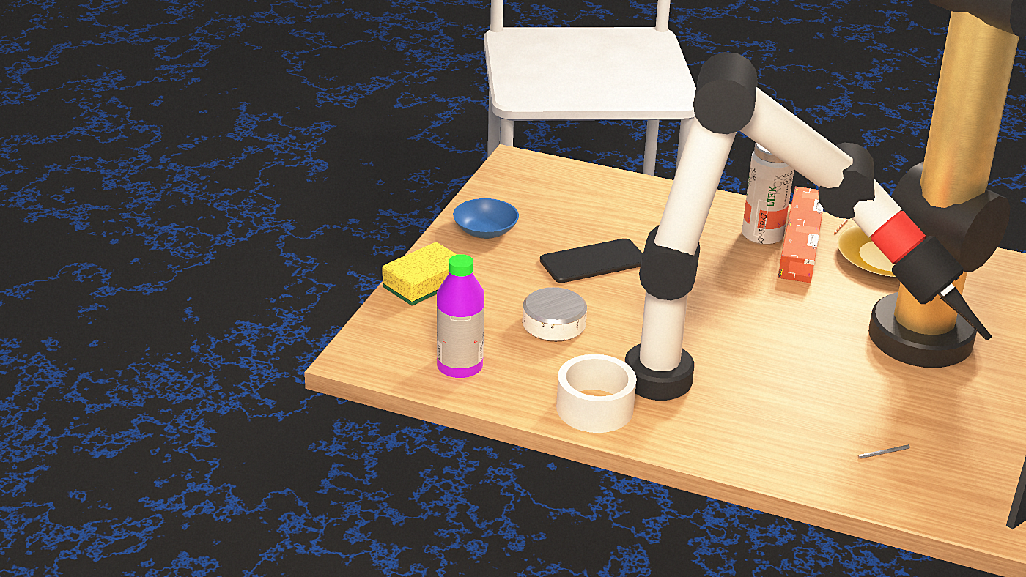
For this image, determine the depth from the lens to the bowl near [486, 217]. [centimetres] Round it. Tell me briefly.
I'd say 219 centimetres.
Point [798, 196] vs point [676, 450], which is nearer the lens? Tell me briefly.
Point [676, 450].
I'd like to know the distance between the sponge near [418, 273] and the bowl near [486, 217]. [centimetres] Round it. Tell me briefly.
It's about 22 centimetres.
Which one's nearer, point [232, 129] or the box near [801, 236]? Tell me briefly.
The box near [801, 236].
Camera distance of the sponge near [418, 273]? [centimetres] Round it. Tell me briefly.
The sponge near [418, 273] sits about 201 centimetres away.
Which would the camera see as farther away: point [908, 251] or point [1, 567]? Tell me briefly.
That would be point [1, 567].
